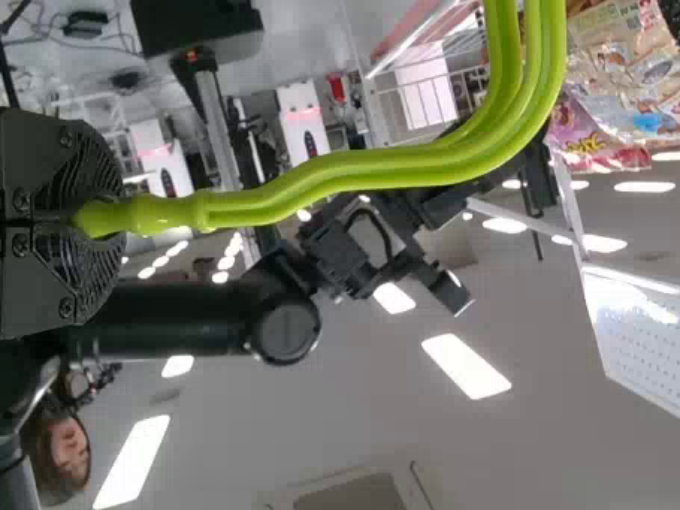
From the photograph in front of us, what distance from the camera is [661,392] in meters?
0.79

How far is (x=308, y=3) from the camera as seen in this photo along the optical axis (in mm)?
3776

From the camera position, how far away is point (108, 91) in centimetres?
444.4

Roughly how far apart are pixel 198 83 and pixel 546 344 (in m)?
2.97

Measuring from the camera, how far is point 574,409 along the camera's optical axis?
11.065 feet

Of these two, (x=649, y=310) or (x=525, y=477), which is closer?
(x=649, y=310)

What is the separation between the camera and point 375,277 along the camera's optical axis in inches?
24.02

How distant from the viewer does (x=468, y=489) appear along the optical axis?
2.90m

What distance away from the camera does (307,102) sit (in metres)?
7.09

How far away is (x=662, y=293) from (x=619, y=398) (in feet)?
9.84

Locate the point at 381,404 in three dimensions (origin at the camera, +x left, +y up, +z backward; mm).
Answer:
(-273, -983, -3953)

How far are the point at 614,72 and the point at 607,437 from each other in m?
2.92

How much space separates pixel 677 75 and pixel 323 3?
12.163 feet

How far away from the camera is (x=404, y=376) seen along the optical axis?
169.38 inches

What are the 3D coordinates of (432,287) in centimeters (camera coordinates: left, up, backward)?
(-9.5, -3.3, -61.5)

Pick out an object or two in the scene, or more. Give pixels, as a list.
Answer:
- basket handles (338, 172)

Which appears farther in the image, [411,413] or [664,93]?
[411,413]
